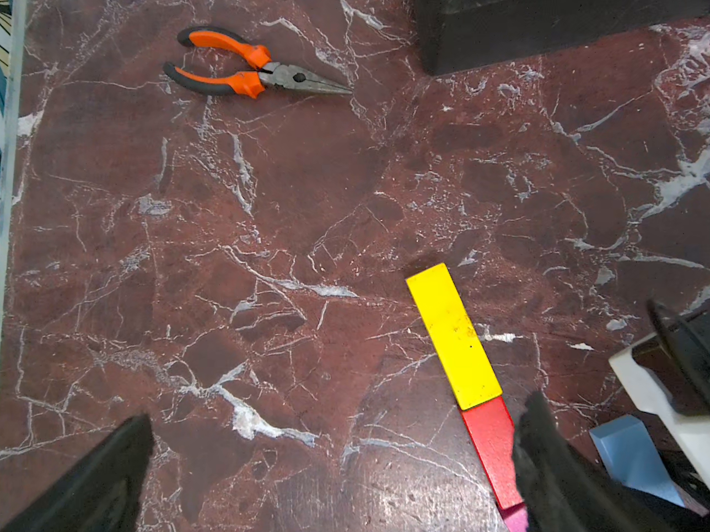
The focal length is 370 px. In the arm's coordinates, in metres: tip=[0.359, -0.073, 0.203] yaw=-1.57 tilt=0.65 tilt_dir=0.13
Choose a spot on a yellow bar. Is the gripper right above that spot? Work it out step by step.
Yellow bar: pixel (457, 344)
Going straight down, the gripper lands at: (355, 337)
Gap right in the image: about 0.072 m
Gap up in the image: about -0.002 m
Image right, in the arm's axes = (cos(yaw), sin(yaw)) = (cos(-1.57), sin(-1.57)) = (0.001, -1.000)
Image up, in the arm's axes = (-sin(yaw), cos(yaw)) = (1.000, 0.001)
Move = gap right * image right + gap up * image up = 0.072 * (0.001, -1.000) + (-0.002) * (1.000, 0.001) = (-0.002, -0.072) m
Target = tip + move = (0.359, -0.073) + (-0.002, -0.072) = (0.357, -0.145) m
Length of the move = sqrt((-0.002)^2 + (-0.072)^2) = 0.072 m
Lined up (within 0.02 m)? 0.072 >= 0.02, so no
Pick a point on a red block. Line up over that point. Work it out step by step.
Red block: pixel (490, 427)
Going straight down, the gripper lands at: (355, 337)
Gap right in the image: about 0.090 m
Gap up in the image: about -0.051 m
Image right, in the arm's axes = (cos(yaw), sin(yaw)) = (cos(-1.57), sin(-1.57)) = (0.001, -1.000)
Image up, in the arm's axes = (-sin(yaw), cos(yaw)) = (1.000, 0.001)
Move = gap right * image right + gap up * image up = 0.090 * (0.001, -1.000) + (-0.051) * (1.000, 0.001) = (-0.051, -0.090) m
Target = tip + move = (0.359, -0.073) + (-0.051, -0.090) = (0.308, -0.163) m
Length of the move = sqrt((-0.051)^2 + (-0.090)^2) = 0.103 m
Already lined up (within 0.02 m)? 0.103 >= 0.02, so no
